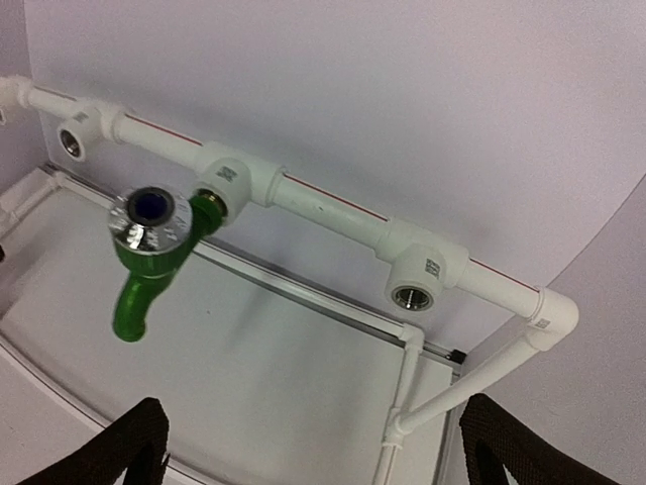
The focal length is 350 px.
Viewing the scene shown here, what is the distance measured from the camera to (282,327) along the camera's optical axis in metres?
0.602

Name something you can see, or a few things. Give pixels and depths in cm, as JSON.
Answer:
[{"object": "corner elbow", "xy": [550, 313], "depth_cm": 22.2}, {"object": "tee fitting", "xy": [234, 182], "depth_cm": 21.7}]

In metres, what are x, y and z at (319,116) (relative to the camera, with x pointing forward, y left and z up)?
(0.445, -0.005, 0.170)

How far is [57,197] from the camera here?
65.8cm

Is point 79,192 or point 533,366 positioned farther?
point 79,192

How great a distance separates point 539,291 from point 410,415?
318 millimetres

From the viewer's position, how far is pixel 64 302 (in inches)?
20.08

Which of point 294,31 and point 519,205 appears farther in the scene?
point 519,205

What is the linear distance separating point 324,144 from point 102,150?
0.520 metres

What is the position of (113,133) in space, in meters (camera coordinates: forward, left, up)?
(0.250, 0.170, 0.093)

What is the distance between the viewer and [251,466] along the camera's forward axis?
0.429 metres

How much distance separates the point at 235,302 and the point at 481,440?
567 millimetres

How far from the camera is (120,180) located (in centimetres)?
69.3

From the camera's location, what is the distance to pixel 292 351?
1.890 feet

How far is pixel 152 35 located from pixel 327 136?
0.326 m

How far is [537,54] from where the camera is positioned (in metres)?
0.290

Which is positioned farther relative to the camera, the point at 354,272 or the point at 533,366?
the point at 354,272

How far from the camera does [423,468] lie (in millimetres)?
475
